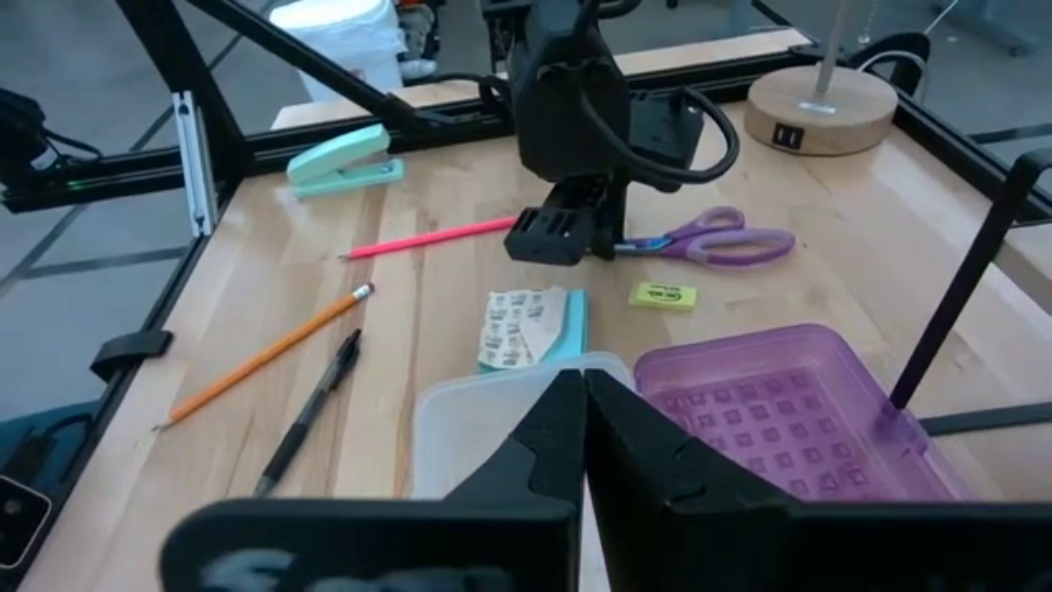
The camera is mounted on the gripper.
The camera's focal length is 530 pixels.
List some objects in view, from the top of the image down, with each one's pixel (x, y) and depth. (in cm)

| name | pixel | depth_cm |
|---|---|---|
| white plastic bin | [365, 37] | 189.6 |
| round wooden lamp base | [784, 111] | 52.0 |
| mint green stapler | [329, 166] | 56.0 |
| purple scissors | [699, 240] | 44.3 |
| yellow eraser | [668, 296] | 40.4 |
| blue sticky note pad | [571, 342] | 37.3 |
| black pen | [346, 357] | 39.6 |
| purple plastic container | [794, 407] | 32.6 |
| orange pencil | [186, 408] | 38.1 |
| white plastic bin | [459, 423] | 34.7 |

